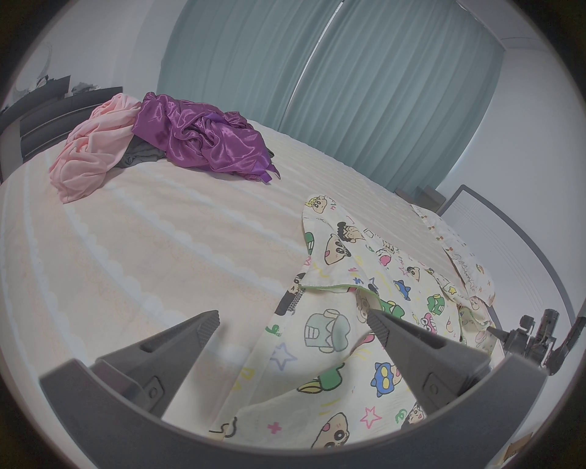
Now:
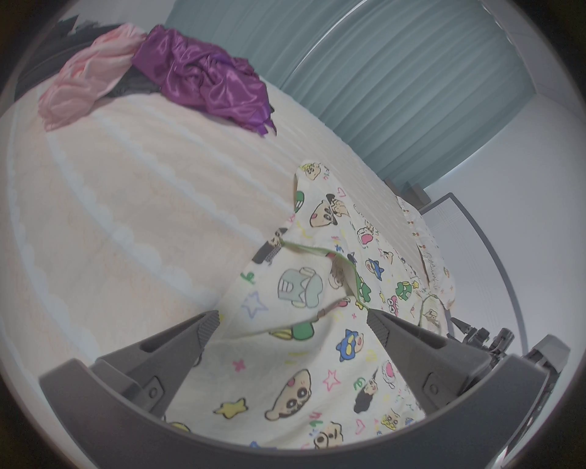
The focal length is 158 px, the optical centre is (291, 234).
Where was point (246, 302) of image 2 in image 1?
[275, 354]
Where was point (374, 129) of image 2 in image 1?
[371, 145]
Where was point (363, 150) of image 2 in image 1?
[367, 169]
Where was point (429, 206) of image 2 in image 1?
[446, 204]
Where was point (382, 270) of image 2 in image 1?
[408, 289]
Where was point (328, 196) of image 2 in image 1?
[339, 225]
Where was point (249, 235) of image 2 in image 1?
[269, 287]
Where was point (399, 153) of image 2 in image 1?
[402, 161]
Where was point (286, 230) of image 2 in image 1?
[304, 275]
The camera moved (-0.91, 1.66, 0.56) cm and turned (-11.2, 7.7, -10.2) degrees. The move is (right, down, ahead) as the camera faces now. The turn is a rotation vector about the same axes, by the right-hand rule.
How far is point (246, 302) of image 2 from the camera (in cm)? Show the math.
Same point in image 1: (275, 354)
Lens distortion: too large to triangulate
Estimated depth ~ 12.1 cm
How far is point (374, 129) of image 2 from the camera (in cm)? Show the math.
Same point in image 1: (371, 145)
Lens distortion: too large to triangulate
Estimated depth ~ 110.6 cm
